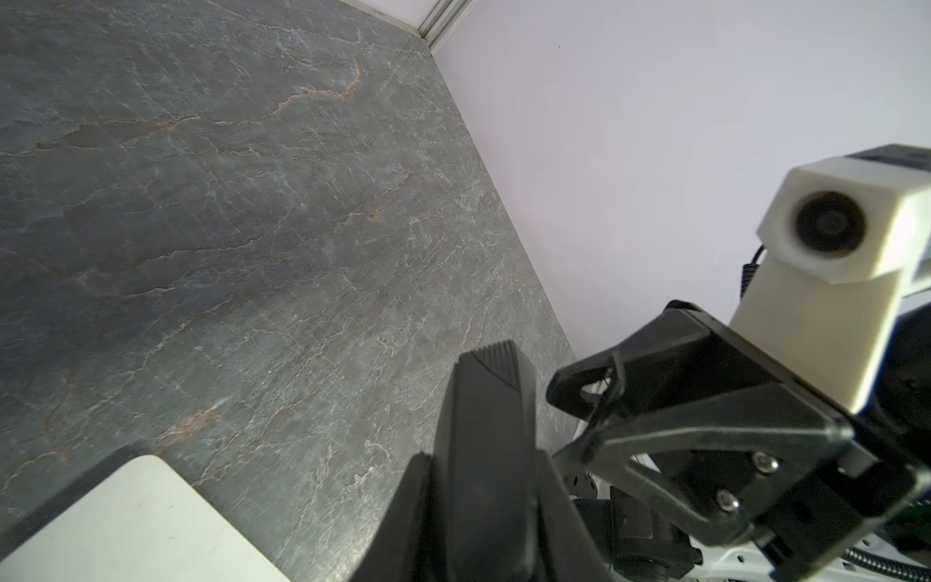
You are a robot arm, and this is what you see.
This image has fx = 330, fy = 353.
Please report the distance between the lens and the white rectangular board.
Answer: 16.9 cm
